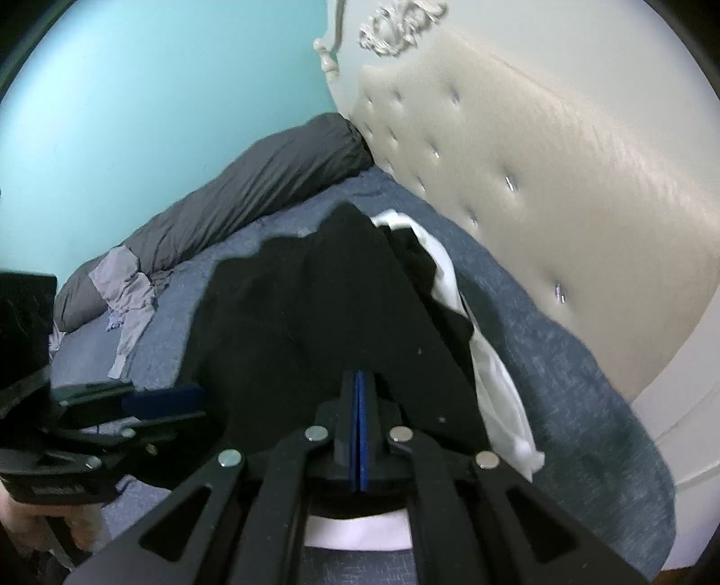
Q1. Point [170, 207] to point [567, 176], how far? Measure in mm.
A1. 1296 mm

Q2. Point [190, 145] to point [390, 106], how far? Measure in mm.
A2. 942 mm

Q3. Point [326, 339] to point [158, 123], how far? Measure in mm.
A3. 1347 mm

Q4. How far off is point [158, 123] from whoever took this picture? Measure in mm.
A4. 756 mm

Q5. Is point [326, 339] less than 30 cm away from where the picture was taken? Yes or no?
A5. yes

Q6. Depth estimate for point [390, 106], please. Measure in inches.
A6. 18.6 in

